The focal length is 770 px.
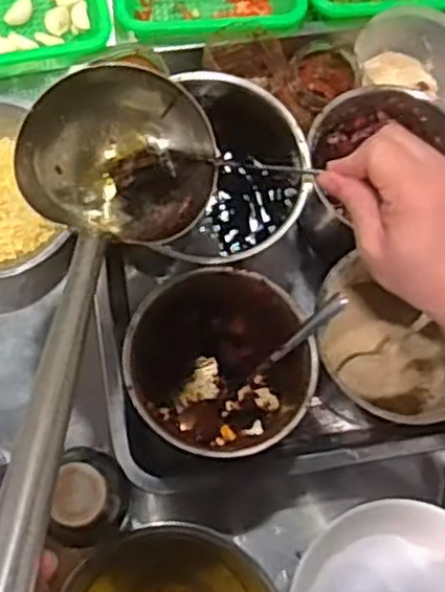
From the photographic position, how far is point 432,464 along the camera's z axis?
2.251 ft

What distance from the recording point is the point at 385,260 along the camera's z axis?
47.3 centimetres

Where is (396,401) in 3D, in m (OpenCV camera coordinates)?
(0.144, 0.087, 0.659)

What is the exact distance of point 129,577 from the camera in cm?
58.3

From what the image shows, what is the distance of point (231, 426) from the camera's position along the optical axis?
64.5 cm

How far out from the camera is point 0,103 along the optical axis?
666 millimetres

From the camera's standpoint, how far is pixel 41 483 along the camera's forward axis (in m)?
0.327

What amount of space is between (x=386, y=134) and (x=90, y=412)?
0.322 metres

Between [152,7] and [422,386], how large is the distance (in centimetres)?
44.2

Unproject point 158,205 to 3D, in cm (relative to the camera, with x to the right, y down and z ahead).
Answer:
(-4.4, -6.2, 52.4)

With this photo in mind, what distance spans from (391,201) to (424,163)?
0.030 m

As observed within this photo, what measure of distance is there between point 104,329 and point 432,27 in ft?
1.330

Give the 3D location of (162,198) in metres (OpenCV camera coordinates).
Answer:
(-0.041, -0.067, 0.522)

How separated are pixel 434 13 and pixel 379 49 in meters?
0.062

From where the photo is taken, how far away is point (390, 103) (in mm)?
664

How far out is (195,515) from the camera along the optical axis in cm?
74.5

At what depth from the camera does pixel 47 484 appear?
0.328m
